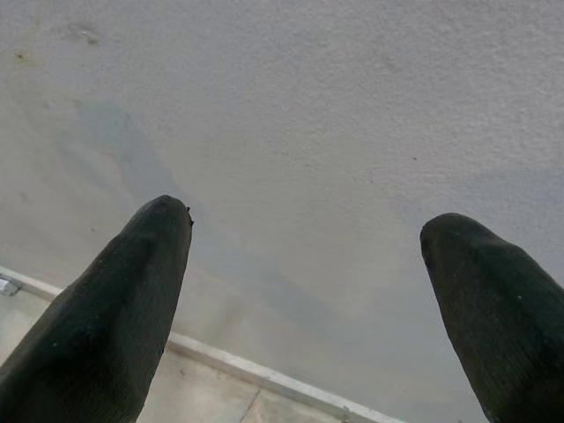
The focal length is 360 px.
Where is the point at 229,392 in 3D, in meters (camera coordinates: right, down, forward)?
(-0.108, 0.395, 0.752)

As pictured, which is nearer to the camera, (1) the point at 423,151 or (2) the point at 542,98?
(2) the point at 542,98

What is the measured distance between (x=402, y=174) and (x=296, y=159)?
66 mm

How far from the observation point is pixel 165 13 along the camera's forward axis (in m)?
0.18

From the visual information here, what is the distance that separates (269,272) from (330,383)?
341 millimetres

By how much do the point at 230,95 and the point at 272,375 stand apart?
1.949ft

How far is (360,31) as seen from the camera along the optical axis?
0.531ft

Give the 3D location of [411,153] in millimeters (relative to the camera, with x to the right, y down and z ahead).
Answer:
(74, -29, 200)

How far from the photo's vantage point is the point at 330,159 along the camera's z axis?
223 mm

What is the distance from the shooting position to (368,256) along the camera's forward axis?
0.923 feet

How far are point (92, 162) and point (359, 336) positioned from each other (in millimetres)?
322

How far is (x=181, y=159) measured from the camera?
0.882 ft

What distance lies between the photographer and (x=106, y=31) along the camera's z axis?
0.20 meters

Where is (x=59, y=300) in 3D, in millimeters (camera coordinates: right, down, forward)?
(-38, 16, 61)

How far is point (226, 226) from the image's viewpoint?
314mm

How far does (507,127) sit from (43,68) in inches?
11.28

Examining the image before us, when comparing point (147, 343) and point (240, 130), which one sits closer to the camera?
point (147, 343)

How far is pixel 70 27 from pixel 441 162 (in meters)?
0.23

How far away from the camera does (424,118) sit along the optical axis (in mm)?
183

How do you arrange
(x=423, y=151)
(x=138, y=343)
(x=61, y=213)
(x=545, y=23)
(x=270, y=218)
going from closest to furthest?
(x=138, y=343), (x=545, y=23), (x=423, y=151), (x=270, y=218), (x=61, y=213)

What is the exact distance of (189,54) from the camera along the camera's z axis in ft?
0.65

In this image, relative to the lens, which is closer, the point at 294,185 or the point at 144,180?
the point at 294,185

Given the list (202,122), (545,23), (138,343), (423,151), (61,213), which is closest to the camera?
(138,343)
